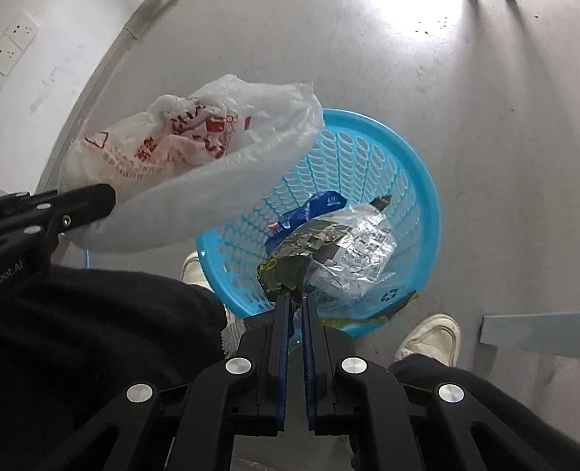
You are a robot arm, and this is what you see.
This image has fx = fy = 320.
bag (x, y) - (197, 161)
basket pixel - (413, 192)
